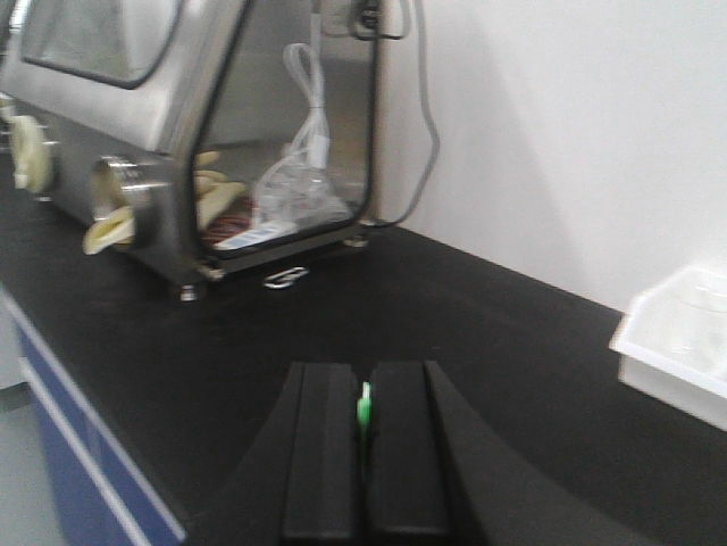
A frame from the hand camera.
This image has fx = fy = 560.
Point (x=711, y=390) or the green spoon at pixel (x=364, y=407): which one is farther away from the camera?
point (x=711, y=390)
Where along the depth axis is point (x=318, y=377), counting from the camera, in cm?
10.9 centimeters
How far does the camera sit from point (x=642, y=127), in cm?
82.9 centimeters
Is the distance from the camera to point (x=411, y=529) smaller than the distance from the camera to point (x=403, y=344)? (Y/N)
Y
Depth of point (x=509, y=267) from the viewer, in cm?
105.5 centimeters
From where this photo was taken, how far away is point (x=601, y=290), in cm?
93.3 centimeters
